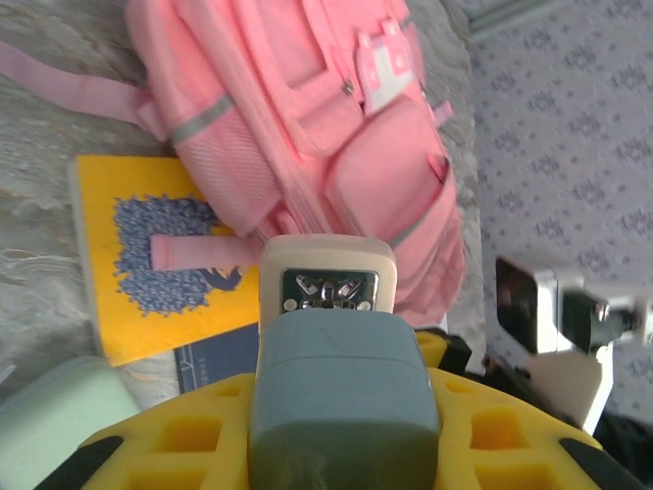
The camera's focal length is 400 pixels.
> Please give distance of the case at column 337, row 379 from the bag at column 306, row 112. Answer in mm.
approx 279 mm
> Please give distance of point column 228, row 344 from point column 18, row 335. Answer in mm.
approx 143 mm
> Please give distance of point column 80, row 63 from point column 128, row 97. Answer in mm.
approx 35 mm
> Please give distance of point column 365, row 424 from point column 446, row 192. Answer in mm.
approx 433 mm
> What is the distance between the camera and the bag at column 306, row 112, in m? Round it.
That's 0.31 m.
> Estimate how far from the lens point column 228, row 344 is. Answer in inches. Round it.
Looks like 13 in.
